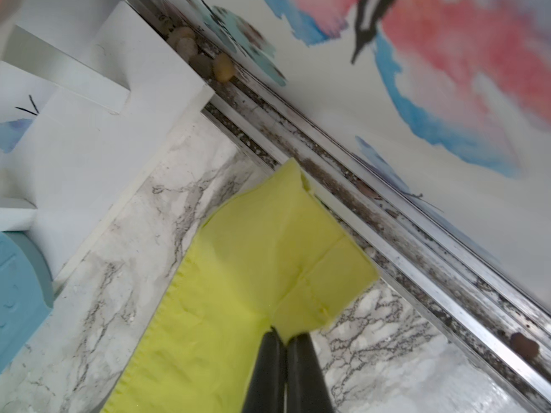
* **depth of the point at (223, 149):** 266 mm
* **d(the edge rail near (439, 271), the point at (96, 253)):** 339 mm
* **the point at (256, 381) observed depth:** 77 mm
* **true distance the point at (152, 273) to the point at (222, 50):** 242 mm
* **camera-to-point at (235, 121) distance:** 285 mm
* **the edge rail near (439, 271) camera range:** 255 mm
* **line length the point at (223, 149) to the point at (256, 381):** 216 mm
* **the point at (380, 265) compared to the point at (96, 253), nearer:** the point at (380, 265)
